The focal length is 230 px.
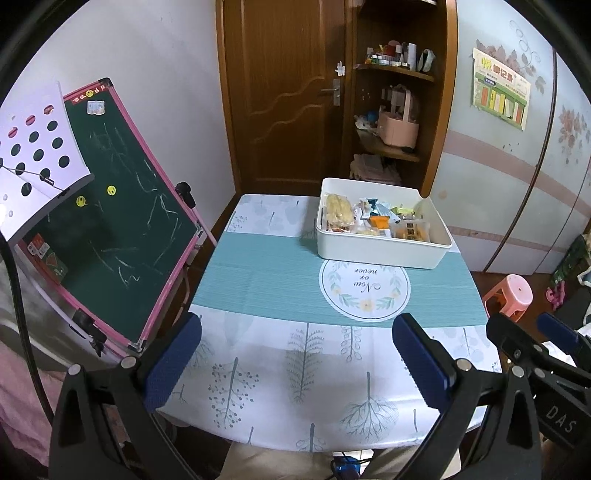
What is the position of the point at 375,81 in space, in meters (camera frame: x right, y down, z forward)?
(0.510, -1.065, 1.071)

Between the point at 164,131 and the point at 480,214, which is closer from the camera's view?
the point at 164,131

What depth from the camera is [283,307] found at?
0.420 metres

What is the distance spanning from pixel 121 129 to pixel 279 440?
0.839 m

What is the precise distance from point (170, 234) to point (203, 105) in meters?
0.953

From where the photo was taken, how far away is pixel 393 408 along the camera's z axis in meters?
0.269

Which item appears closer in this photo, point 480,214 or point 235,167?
point 480,214

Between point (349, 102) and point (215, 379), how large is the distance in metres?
1.558

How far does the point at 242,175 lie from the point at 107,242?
143.4 centimetres

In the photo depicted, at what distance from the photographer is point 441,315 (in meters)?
0.383

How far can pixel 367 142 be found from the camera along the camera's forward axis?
1.016 meters

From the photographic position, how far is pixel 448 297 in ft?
1.354

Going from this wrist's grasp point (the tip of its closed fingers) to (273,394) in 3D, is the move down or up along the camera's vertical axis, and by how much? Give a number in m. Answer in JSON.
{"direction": "down", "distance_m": 0.189}

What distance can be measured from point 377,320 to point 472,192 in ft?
3.338

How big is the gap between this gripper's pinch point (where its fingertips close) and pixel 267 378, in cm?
26.0

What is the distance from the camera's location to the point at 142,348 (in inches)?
18.87

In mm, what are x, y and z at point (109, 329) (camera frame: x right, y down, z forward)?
(-457, 196, 398)

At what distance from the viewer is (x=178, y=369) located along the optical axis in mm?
80

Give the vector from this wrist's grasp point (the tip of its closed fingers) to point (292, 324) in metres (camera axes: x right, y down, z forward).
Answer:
(-0.003, 0.099, 0.264)

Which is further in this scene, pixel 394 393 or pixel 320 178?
pixel 320 178

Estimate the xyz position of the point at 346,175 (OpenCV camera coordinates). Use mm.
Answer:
(387, -555, 1582)

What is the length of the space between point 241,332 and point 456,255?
0.566 metres

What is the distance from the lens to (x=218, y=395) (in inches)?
11.63

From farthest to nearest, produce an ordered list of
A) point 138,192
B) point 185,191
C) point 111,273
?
point 185,191, point 138,192, point 111,273

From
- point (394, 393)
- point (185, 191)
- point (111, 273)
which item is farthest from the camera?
point (185, 191)

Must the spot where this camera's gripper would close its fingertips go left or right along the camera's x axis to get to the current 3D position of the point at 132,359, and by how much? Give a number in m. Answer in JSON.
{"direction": "left", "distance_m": 0.062}

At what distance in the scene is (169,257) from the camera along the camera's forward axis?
2.099 feet
